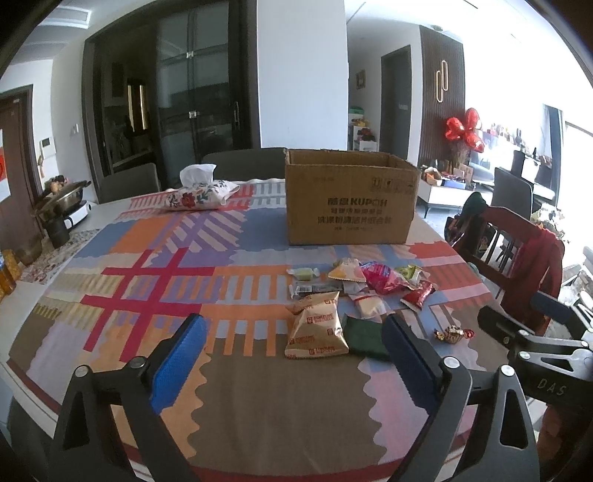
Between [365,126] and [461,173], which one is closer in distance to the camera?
[461,173]

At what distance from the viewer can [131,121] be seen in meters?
2.341

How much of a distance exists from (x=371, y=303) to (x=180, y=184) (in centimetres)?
177.0

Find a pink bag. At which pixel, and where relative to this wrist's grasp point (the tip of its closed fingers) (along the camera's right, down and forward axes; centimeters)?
(383,277), offset (12.3, 0.0, 16.3)

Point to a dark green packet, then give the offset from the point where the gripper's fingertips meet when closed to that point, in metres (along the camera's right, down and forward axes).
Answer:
[365,335], offset (0.081, 0.059, 0.105)

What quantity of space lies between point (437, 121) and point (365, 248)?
8.371 feet

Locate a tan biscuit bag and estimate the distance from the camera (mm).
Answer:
(318,326), 224 mm

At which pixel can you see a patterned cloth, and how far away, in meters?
[155, 267], 0.361 meters

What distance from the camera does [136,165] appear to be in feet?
6.512

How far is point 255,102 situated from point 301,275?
135.6cm

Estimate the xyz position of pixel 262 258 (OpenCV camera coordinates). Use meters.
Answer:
(-0.053, 0.011, 0.380)

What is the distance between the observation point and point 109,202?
2.485 ft

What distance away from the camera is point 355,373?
206 mm

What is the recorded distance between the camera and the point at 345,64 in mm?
1090

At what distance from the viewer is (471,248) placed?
53.7cm

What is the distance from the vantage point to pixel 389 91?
257.6 cm

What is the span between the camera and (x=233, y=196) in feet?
2.092

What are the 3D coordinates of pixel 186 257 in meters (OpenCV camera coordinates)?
(-0.198, 0.010, 0.388)

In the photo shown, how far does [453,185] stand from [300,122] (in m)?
1.776

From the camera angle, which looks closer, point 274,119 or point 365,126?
point 274,119

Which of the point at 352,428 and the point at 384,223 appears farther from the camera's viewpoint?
the point at 384,223

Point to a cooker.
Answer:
(64,202)

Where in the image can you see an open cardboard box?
[350, 200]
